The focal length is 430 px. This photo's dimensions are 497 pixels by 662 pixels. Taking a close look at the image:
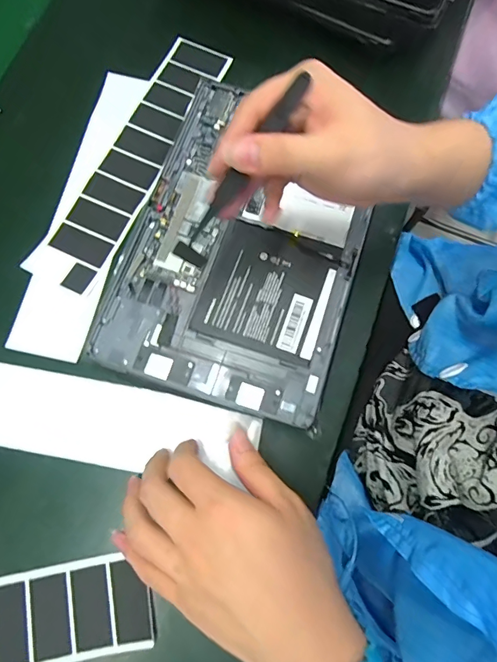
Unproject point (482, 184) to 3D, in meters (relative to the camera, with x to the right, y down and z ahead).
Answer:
(0.152, -0.095, 0.279)

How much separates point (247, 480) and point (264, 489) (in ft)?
0.039

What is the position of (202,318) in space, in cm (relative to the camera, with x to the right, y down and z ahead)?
(-3.4, -0.9, 31.4)

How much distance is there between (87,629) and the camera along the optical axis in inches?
11.16

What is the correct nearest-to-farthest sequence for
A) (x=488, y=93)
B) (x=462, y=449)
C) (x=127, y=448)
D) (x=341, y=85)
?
(x=341, y=85), (x=462, y=449), (x=127, y=448), (x=488, y=93)

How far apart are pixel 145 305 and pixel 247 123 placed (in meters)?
0.144

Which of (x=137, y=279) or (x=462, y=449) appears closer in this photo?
(x=462, y=449)

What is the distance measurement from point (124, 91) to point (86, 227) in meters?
0.142

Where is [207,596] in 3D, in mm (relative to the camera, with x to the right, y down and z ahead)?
(-21, 139, 225)

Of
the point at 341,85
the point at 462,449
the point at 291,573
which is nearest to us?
the point at 291,573

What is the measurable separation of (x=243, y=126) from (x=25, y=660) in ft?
1.172

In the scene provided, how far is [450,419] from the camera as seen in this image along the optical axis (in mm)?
294

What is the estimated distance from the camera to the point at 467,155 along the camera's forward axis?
0.873ft

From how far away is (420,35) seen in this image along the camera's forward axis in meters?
0.367

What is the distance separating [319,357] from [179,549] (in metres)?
0.152

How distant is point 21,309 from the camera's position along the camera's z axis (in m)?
0.334

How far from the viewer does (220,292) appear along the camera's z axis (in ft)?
1.046

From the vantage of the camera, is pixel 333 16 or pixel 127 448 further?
pixel 333 16

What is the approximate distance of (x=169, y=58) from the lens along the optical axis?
0.408 meters

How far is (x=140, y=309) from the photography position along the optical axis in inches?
12.32

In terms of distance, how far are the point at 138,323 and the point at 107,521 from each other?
14.0 centimetres

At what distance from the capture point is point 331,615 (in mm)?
214

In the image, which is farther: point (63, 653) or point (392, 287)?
point (392, 287)
